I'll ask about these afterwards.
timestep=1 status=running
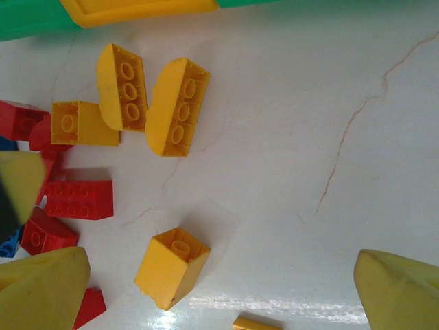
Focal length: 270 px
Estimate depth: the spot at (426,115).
13.9 cm

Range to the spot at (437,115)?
13.7 cm

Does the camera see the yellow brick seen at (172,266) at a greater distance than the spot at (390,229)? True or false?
True

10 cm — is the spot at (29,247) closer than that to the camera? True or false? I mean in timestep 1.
False

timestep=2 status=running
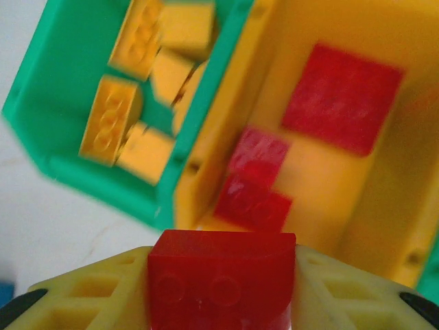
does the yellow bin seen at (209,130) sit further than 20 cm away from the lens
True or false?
False

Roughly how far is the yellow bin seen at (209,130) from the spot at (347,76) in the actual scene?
11.2 cm

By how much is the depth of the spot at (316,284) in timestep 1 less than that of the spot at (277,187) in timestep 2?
4.3 cm

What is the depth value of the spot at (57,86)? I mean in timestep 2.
18.1 cm

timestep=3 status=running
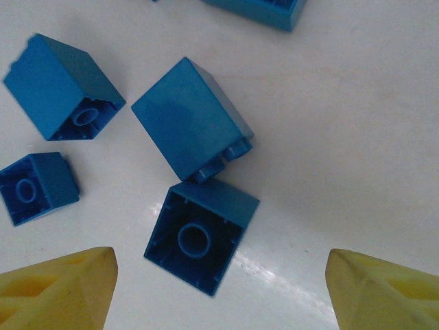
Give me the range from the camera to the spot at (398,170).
11.5 cm

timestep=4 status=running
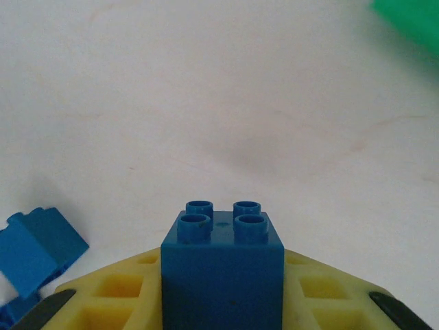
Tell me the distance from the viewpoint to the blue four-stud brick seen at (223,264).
7.0 cm

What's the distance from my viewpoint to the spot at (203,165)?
17.3 cm

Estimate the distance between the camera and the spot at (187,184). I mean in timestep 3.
11.0 cm

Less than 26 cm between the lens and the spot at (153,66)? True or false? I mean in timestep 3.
True

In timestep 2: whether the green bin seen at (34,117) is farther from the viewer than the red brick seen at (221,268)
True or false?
True

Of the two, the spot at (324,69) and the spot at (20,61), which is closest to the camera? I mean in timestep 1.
The spot at (324,69)

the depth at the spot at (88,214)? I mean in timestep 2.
23.5 cm

